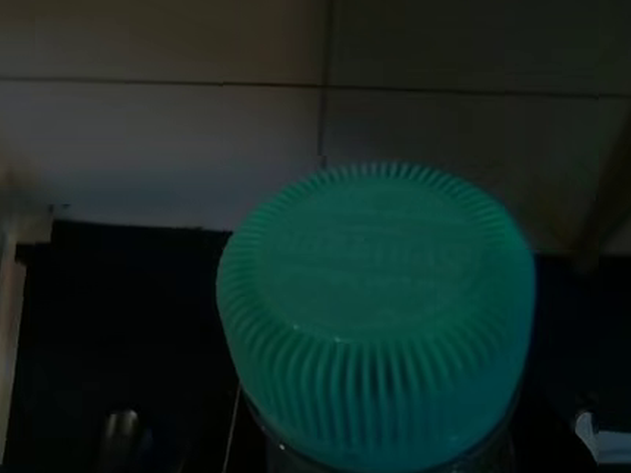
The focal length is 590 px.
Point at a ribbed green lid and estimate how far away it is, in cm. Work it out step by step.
Position in the image: (377, 285)
Edges: (222, 319), (530, 319)
Size in pixels = 530 − 222 = 308 px
Physical size ≈ 3.6 cm
Distance from the camera = focal length × physical size / size in pixels = 590 × 3.6 / 308 = 6.9 cm
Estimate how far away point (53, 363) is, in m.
0.639
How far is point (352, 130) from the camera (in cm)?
65.4
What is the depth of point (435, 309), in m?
0.062
